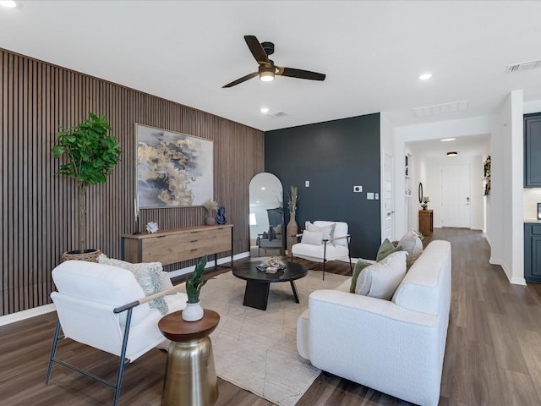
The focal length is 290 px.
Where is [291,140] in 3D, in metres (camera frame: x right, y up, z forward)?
(0.45, 1.34, 6.23)

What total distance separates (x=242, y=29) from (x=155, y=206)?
279 centimetres

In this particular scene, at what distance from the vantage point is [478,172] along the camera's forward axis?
32.6ft

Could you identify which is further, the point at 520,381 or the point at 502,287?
the point at 502,287

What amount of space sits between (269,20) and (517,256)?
4.51 metres

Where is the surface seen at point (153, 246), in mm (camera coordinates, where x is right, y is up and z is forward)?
(-1537, -572, 3797)

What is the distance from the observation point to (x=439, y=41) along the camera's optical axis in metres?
2.74

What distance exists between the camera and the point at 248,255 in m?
6.09

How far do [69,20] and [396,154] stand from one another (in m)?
5.85

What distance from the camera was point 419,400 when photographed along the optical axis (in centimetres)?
162

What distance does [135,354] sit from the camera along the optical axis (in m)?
1.79

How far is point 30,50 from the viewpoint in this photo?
2887mm

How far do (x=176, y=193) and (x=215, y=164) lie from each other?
3.33 ft

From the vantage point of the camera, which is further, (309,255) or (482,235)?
(482,235)

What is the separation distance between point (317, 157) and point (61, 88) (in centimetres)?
425

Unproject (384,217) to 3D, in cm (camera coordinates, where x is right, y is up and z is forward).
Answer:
(205, -27, 523)

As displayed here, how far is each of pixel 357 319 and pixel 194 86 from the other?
3.48m

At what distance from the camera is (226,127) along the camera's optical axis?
5.56 metres

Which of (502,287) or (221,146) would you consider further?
(221,146)

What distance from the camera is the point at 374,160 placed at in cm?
523

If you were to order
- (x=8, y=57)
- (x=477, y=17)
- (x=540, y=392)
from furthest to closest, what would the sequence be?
(x=8, y=57) → (x=477, y=17) → (x=540, y=392)

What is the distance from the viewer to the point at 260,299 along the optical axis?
3205 mm

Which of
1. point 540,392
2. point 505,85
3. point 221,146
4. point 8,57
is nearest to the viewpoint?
point 540,392
